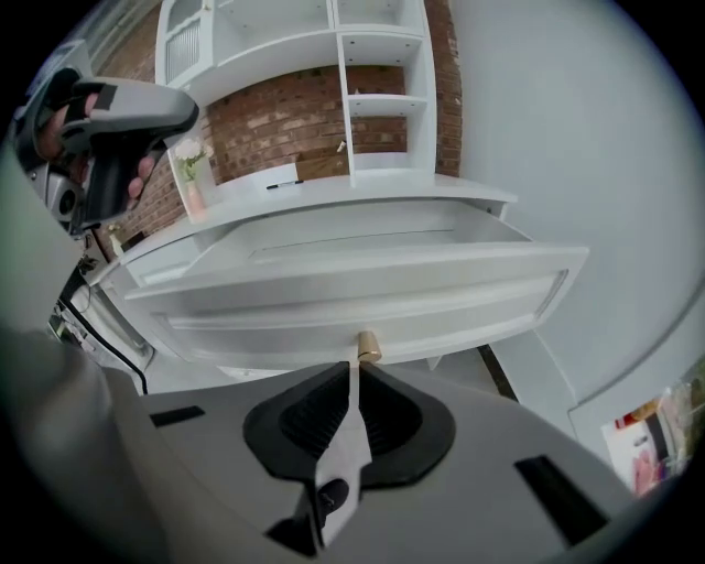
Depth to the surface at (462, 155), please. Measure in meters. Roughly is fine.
0.68 m
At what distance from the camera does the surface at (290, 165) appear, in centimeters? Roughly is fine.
64 cm
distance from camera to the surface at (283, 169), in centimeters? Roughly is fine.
65 cm
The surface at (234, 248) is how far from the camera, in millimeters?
328 mm
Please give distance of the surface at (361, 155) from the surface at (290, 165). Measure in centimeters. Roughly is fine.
33 cm
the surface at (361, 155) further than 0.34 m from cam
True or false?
true
